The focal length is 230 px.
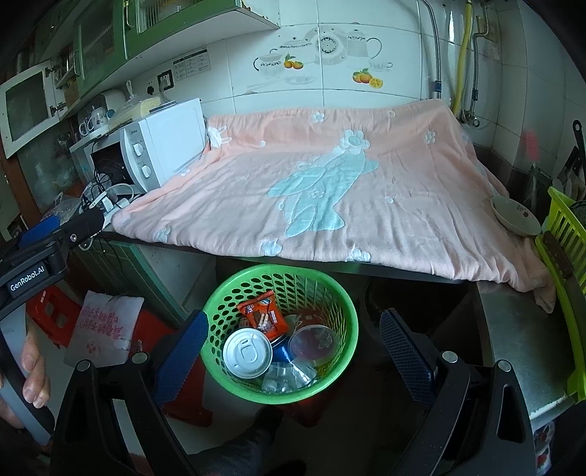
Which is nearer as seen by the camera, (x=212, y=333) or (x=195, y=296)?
(x=212, y=333)

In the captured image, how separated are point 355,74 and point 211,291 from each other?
1006mm

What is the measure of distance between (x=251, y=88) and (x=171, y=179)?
1.377ft

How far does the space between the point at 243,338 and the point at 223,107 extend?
0.783 metres

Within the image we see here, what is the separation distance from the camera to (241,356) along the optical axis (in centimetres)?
37.9

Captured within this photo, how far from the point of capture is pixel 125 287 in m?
0.733

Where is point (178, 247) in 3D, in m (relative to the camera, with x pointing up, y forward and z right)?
(0.004, 0.434, -0.239)

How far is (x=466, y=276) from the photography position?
11.57 inches

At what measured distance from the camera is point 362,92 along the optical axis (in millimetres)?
572

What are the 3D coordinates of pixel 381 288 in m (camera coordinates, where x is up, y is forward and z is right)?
(-0.136, 0.735, 0.311)

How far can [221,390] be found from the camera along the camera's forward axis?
0.852 m

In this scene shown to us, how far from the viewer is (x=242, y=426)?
72.6cm

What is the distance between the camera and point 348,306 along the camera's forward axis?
1.194 feet

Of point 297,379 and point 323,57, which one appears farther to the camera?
point 323,57

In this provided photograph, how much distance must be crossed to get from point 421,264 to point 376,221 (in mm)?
137

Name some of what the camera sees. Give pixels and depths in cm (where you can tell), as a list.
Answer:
- clear lidded cup (313, 342)
- white microwave (160, 143): 52.4 cm
- orange snack wrapper (262, 311): 42.7 cm
- yellow-green rack (564, 286)
- pink blanket (329, 182): 54.4 cm
- small bowl (515, 217)

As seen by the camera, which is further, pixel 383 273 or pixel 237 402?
pixel 237 402

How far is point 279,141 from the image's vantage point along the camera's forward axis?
724 mm
